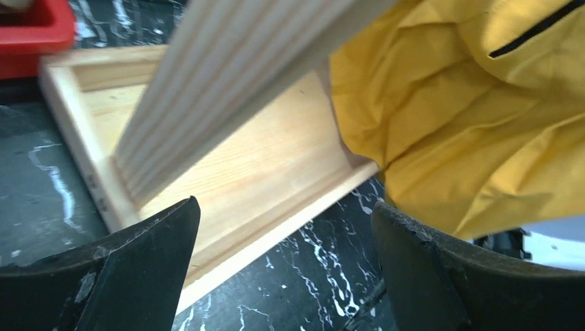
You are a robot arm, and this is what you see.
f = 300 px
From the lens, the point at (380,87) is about forty-six centimetres away.
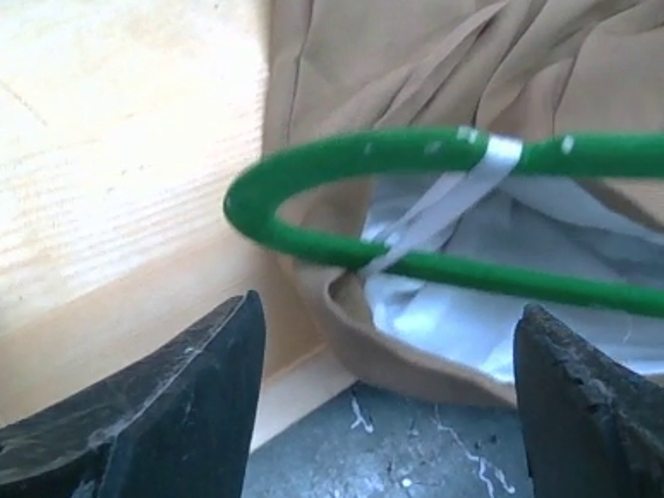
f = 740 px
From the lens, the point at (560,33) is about thirty-five centimetres away.
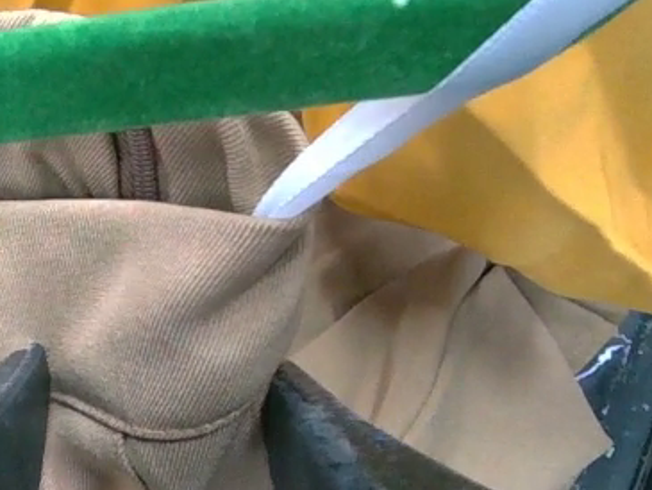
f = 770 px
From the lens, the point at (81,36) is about eight centimetres away.
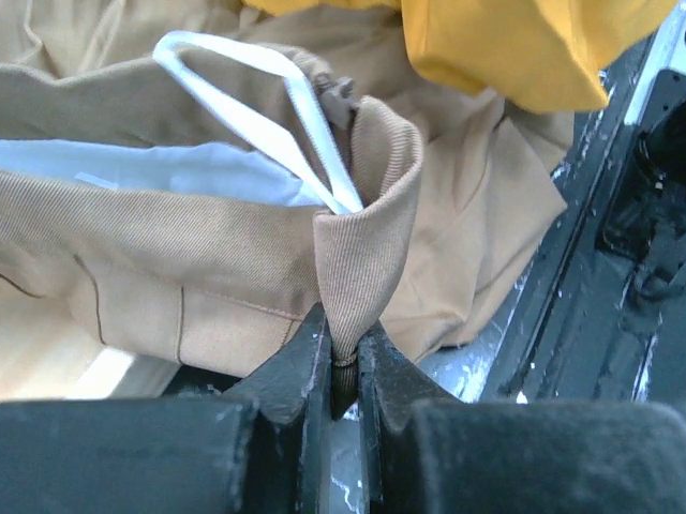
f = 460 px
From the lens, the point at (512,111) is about thirty-one centimetres away.
